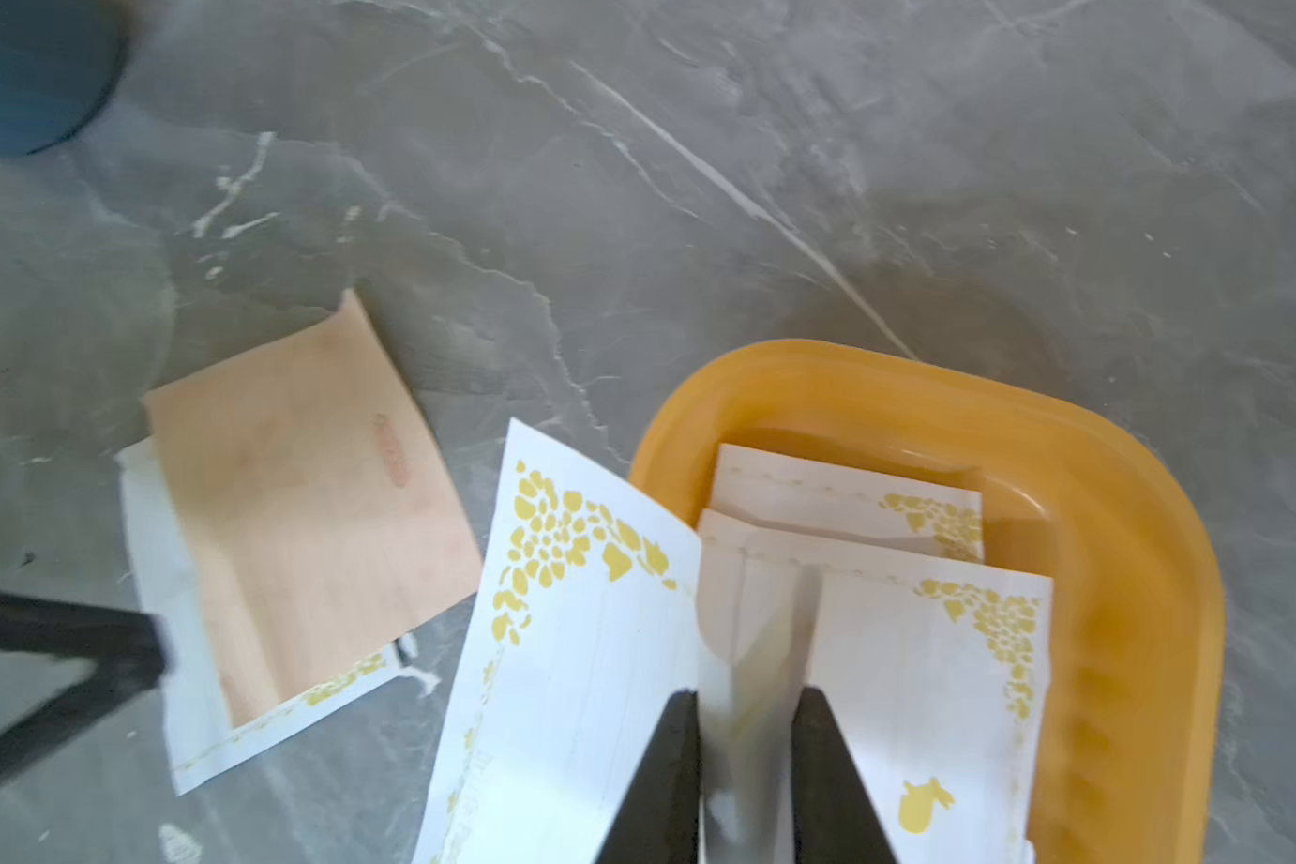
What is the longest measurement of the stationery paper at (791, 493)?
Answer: ~0.098 meters.
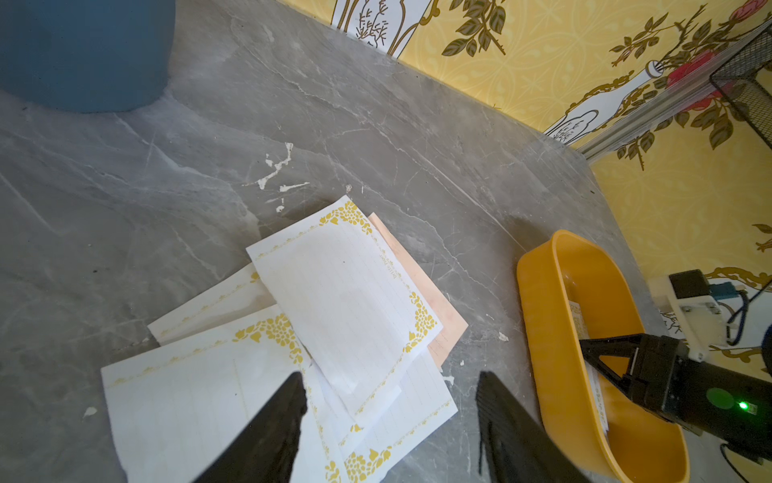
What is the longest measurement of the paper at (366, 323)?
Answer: ~0.142 meters.
